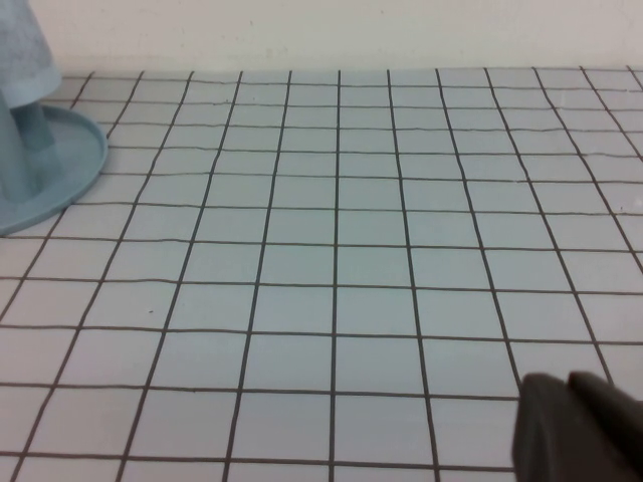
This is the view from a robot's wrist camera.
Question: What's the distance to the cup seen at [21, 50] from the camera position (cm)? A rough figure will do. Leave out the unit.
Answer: 36

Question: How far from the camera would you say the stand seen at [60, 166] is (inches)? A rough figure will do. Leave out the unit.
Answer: 16

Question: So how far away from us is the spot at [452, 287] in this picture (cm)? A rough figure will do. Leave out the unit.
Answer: 34

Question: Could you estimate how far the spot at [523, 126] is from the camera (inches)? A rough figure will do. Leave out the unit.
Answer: 18

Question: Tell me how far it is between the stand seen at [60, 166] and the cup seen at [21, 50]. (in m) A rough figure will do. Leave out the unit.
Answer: 0.08

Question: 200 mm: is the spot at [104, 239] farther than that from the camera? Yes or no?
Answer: Yes.

